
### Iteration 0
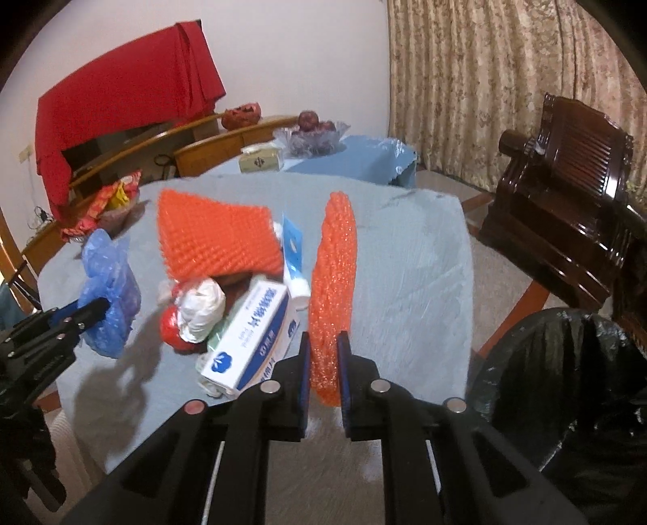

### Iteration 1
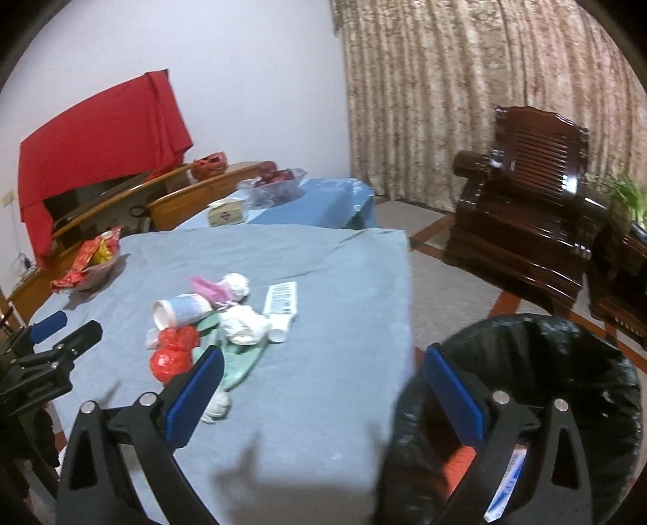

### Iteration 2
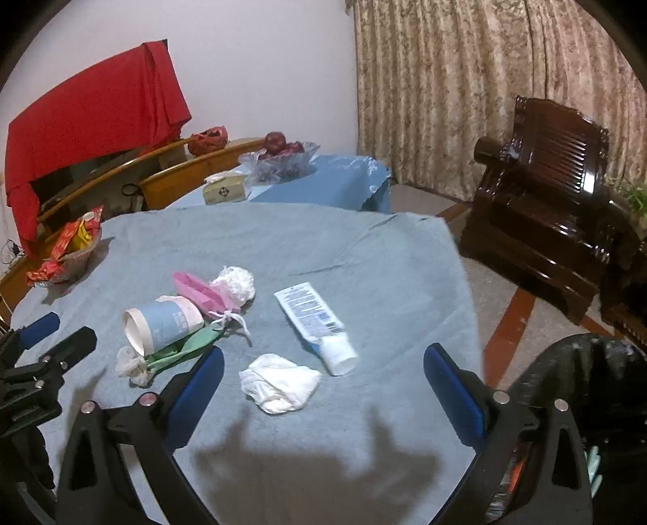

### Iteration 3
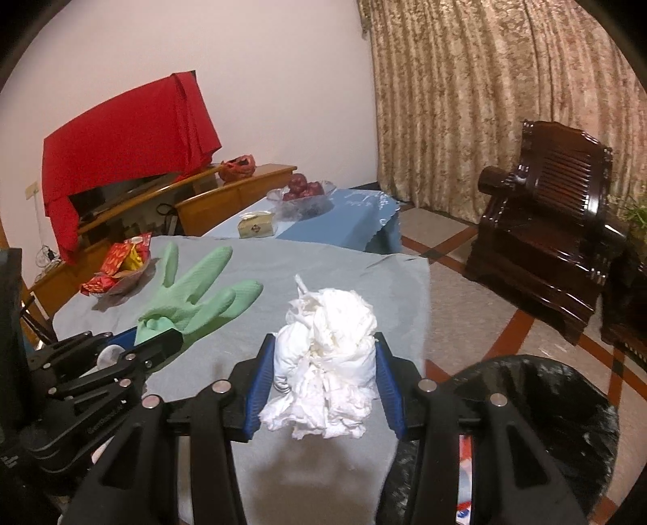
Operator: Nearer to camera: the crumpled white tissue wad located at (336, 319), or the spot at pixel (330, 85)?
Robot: The crumpled white tissue wad located at (336, 319), it seems.
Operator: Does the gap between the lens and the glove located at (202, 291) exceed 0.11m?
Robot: Yes.
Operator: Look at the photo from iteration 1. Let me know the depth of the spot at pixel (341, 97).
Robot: It's roughly 2.098m from the lens.
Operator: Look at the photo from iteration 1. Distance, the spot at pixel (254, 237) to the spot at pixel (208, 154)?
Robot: Estimated: 1.438m.
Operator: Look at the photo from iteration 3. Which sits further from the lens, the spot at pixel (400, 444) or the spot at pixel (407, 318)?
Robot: The spot at pixel (407, 318) is the more distant one.
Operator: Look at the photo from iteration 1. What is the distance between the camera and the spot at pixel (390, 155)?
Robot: Roughly 2.118m from the viewpoint.
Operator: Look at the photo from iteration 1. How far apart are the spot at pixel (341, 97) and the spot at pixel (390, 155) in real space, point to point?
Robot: ~0.839m
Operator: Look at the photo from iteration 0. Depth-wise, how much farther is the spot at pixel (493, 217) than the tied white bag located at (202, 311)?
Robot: My estimate is 0.844m.
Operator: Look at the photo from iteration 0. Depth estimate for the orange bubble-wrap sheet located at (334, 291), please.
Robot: I'd estimate 0.127m.
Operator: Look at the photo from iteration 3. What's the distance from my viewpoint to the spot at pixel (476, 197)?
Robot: 1.759m, roughly.
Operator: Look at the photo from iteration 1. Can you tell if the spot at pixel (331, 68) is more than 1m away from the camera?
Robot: Yes.
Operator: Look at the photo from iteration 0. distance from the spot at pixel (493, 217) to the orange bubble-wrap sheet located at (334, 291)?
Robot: Estimated: 1.275m.
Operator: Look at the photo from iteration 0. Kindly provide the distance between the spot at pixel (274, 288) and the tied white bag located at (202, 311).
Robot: Around 0.065m, point to point.
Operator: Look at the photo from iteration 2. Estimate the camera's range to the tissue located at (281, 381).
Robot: It's 0.172m away.
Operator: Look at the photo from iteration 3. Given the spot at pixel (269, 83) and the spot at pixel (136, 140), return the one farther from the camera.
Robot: The spot at pixel (269, 83) is deeper.
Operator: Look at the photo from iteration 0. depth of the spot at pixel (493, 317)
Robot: Approximately 0.797m.
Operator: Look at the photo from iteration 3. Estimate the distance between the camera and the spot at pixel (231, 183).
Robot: Approximately 1.373m.
